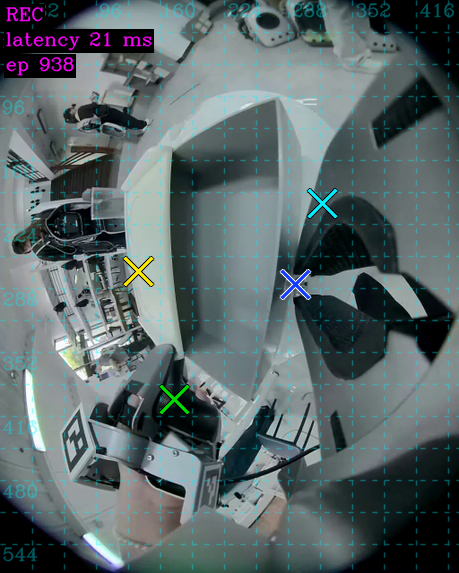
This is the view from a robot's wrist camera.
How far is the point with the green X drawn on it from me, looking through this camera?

about 12.6cm

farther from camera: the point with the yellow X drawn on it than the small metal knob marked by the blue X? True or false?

true

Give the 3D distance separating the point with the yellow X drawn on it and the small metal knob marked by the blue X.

about 20.5cm

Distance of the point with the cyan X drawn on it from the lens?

about 4.6cm

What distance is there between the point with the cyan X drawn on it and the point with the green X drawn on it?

about 21.6cm

